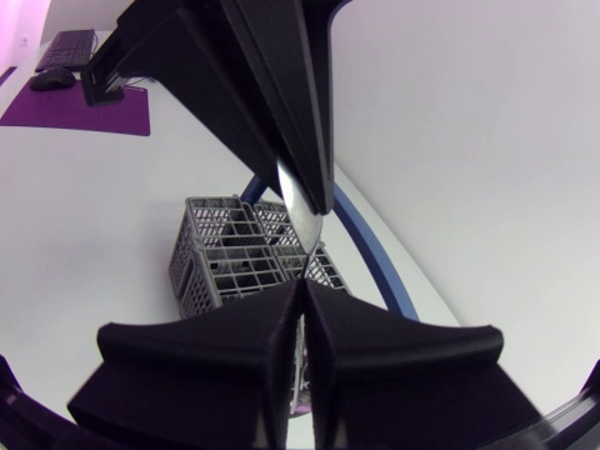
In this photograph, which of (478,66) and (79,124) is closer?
(79,124)

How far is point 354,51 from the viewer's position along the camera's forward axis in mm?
813

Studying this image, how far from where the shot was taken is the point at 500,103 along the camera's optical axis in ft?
1.637

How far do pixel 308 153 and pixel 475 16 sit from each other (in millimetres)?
812

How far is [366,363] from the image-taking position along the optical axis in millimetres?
39

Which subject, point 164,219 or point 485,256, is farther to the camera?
point 485,256

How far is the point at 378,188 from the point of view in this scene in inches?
30.86

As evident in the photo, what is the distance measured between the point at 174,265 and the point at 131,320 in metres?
0.086

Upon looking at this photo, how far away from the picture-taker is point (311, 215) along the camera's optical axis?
0.094 metres

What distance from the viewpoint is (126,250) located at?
315mm

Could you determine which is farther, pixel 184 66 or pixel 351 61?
pixel 351 61

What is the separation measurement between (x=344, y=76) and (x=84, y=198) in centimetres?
84.0

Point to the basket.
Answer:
[236,265]

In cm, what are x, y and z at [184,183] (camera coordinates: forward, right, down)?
(46.1, -20.0, -7.1)

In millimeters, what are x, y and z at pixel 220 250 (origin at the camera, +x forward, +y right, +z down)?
(246, -70, 23)

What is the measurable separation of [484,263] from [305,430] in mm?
538

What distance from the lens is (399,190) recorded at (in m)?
0.734

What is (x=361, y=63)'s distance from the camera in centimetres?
79.6

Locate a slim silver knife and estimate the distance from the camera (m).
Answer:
(293, 206), 0.091 m
